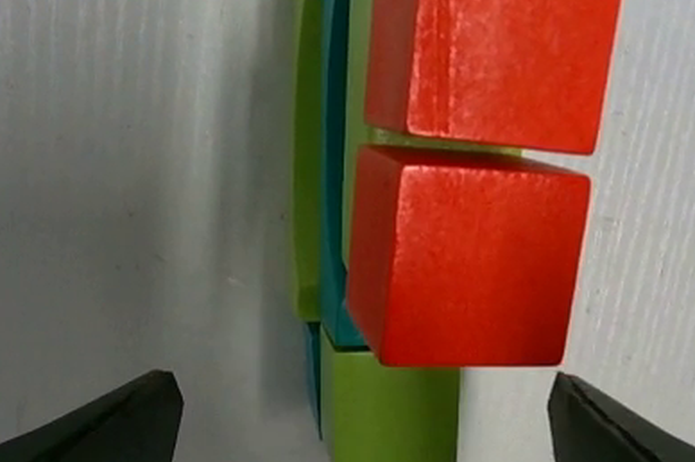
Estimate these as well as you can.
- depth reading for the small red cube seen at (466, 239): 8.3 centimetres
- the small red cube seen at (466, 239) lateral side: Right
